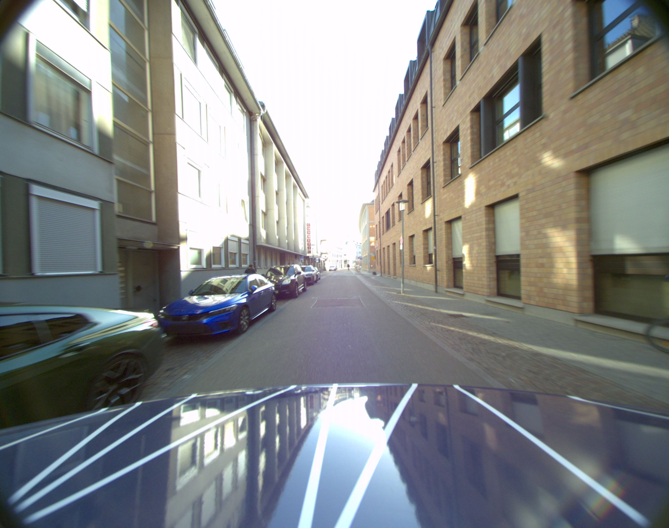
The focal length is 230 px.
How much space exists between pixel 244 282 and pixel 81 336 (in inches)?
173

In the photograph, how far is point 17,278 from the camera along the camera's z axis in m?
4.01

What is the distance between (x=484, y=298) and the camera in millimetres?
8293

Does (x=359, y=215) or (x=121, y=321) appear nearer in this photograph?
(x=121, y=321)

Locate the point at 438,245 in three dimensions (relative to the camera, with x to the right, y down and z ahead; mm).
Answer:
(5169, -1062, 11770)

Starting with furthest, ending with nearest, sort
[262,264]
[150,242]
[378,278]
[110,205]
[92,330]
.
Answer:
[378,278] > [262,264] > [150,242] > [110,205] > [92,330]

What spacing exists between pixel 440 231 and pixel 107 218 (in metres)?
12.2

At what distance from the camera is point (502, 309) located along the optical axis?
743 cm

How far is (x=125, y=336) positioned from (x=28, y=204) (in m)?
3.72

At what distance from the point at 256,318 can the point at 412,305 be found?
609 cm

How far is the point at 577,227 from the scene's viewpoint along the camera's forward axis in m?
5.15

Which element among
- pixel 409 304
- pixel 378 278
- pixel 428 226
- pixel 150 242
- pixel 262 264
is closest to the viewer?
pixel 150 242

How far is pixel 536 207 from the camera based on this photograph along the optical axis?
6.11 m

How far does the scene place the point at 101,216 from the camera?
545 cm

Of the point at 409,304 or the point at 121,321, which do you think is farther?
the point at 409,304

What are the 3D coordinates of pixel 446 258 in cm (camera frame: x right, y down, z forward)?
(526, -38, 1112)

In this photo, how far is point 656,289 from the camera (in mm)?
4327

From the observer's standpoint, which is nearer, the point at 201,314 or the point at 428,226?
the point at 201,314

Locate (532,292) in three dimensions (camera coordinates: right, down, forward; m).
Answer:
(5.27, 0.69, 6.29)

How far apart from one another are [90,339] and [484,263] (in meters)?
9.76

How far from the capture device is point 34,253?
4249 millimetres

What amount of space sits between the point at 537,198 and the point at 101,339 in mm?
8874

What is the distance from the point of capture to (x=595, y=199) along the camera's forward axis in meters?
5.02
